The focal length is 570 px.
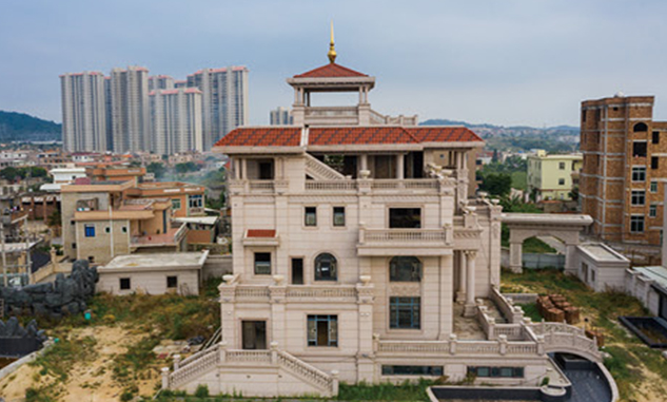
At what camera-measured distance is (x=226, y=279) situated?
22335 millimetres

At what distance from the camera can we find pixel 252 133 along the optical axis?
24533 millimetres

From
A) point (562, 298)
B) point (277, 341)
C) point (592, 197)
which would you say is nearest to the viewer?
point (277, 341)

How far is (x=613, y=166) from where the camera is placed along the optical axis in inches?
1918

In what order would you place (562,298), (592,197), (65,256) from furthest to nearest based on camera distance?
(592,197) > (65,256) > (562,298)

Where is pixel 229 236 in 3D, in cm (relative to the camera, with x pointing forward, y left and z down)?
(5125, 936, 322)

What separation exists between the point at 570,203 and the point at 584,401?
46.4 metres

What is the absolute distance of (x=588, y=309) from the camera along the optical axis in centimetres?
3193

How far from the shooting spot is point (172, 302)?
107ft

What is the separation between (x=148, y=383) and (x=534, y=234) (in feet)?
92.7

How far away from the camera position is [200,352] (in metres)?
22.6

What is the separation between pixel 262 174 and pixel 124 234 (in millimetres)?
17217

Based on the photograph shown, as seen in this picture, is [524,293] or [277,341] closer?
[277,341]

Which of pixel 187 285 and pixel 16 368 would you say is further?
pixel 187 285

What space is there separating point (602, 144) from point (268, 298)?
38.5 metres

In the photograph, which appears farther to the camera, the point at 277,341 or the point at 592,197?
the point at 592,197

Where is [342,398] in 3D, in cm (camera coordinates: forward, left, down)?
(2098, -35, 725)

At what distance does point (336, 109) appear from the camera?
2872cm

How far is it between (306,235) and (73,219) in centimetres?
2337

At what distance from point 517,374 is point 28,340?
851 inches

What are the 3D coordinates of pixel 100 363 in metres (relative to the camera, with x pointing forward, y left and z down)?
(24.23, 9.94, 6.92)

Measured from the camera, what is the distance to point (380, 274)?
2377cm

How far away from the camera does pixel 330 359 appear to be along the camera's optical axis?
2212 centimetres
